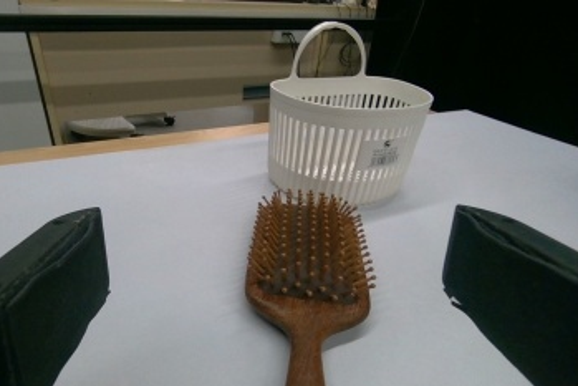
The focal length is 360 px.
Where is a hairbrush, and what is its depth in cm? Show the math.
Position in the image: (308, 274)
Opposite edges: (245, 294), (368, 294)
Size in the image = 368 - 245 = 123 px
Actual size ~ 8.0 cm
Distance from the camera = focal length * actual size / size in the image = 360 * 8.0 / 123 = 23.4 cm
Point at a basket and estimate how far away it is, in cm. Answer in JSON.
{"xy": [346, 131], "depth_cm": 30.7}
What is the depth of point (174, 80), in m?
1.471
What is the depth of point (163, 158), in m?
0.438
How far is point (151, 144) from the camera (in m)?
0.526
